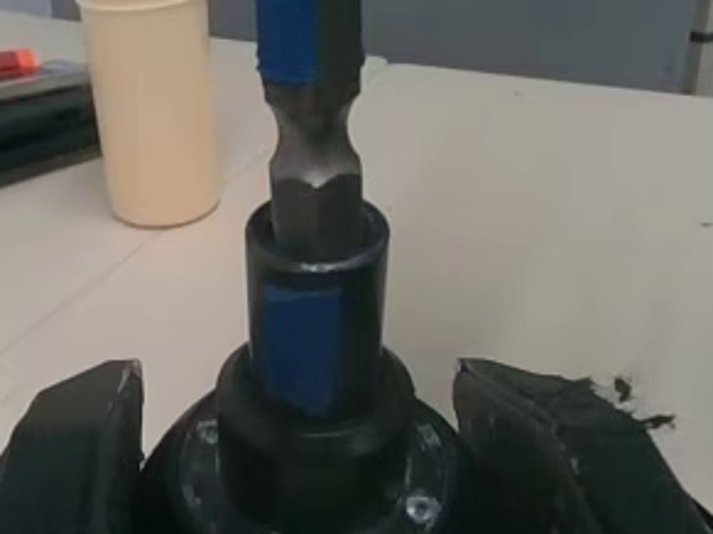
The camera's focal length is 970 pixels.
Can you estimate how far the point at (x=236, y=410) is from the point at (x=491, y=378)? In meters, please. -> 0.025 meters
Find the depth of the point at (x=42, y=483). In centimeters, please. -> 6.8 centimeters
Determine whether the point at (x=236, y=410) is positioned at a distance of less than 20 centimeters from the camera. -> yes
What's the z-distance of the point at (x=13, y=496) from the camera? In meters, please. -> 0.067 meters
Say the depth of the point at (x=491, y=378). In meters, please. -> 0.089 meters
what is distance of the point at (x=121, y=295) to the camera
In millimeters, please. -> 416 millimeters
